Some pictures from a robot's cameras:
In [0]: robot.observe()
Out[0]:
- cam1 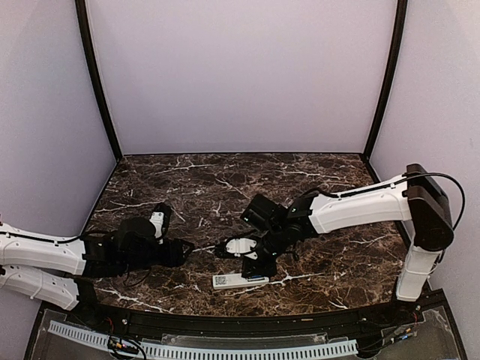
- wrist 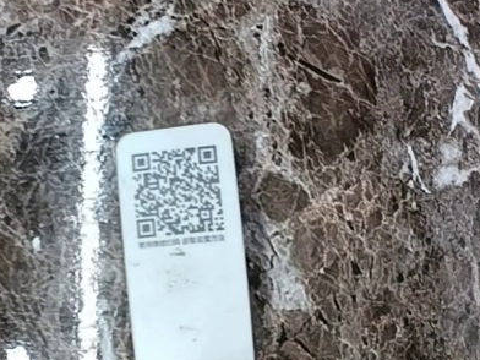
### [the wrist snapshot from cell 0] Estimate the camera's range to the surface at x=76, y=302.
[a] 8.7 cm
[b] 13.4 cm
b

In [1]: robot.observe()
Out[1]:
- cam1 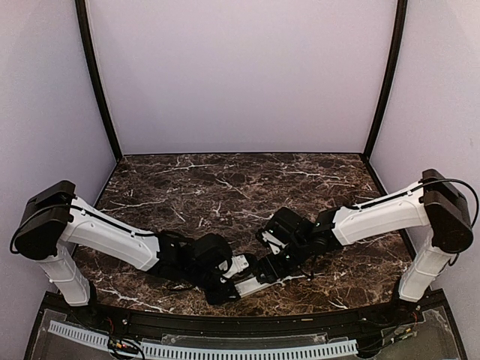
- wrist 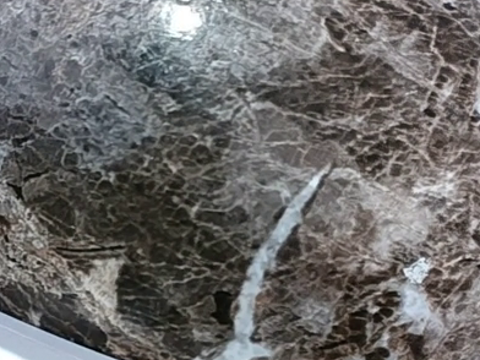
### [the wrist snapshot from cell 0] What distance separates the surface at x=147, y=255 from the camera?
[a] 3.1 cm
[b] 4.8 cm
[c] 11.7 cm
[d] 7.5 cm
c

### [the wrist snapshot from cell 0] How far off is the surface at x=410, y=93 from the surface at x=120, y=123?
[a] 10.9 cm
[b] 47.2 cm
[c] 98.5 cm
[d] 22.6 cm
a

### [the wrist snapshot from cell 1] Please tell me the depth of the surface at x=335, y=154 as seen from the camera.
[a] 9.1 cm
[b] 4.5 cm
a

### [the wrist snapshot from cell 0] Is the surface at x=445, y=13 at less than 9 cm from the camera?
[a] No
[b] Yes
a

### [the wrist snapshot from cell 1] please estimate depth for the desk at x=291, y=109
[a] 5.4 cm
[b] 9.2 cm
b

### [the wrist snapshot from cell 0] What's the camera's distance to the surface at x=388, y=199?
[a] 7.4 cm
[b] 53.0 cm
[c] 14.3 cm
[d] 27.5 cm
c

